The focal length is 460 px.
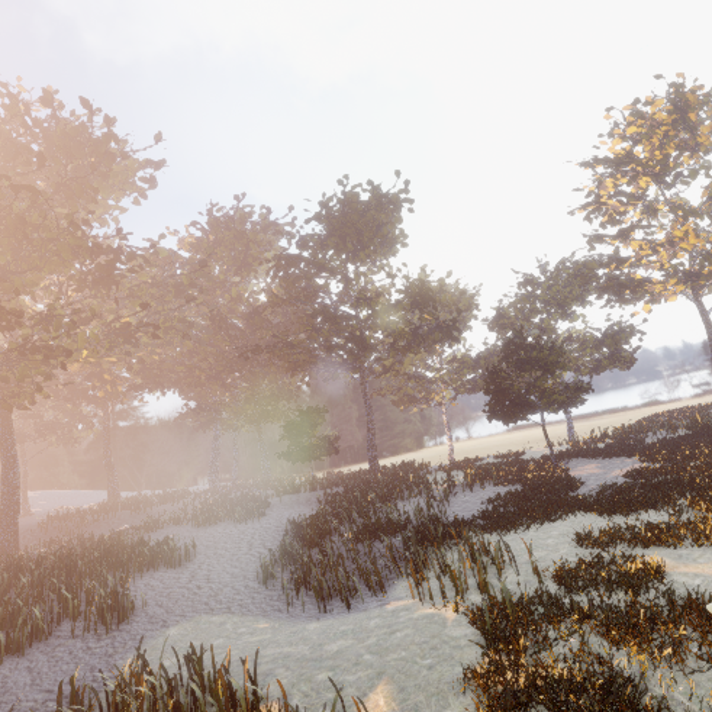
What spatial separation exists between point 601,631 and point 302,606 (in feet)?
33.8

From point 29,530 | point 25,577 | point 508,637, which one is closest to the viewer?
point 508,637

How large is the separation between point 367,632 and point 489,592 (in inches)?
134

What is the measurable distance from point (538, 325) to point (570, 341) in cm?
802

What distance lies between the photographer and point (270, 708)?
8.65m

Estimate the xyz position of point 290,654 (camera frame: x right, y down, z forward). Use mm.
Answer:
(-1615, 7441, 11863)

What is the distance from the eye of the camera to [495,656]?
29.6 ft

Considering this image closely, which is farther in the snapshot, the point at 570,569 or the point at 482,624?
the point at 570,569

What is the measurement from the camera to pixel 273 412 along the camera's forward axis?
200 ft

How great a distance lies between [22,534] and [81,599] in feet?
104

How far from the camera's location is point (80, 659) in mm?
13922

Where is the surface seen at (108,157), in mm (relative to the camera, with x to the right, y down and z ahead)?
(-19732, -15896, 36889)

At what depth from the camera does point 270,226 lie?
58.2 m

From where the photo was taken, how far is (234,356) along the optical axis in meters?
52.5

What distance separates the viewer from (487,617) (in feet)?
33.5

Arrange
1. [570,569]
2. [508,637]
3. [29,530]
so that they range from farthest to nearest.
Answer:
1. [29,530]
2. [570,569]
3. [508,637]

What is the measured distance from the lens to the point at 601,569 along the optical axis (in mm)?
12637

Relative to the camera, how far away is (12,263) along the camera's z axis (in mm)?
26929

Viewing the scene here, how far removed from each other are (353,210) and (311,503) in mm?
26000

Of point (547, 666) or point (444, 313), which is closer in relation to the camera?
point (547, 666)

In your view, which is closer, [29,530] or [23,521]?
[29,530]

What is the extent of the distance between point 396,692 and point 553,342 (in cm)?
2699

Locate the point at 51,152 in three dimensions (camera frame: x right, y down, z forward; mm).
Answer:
(-23954, -16052, 36523)
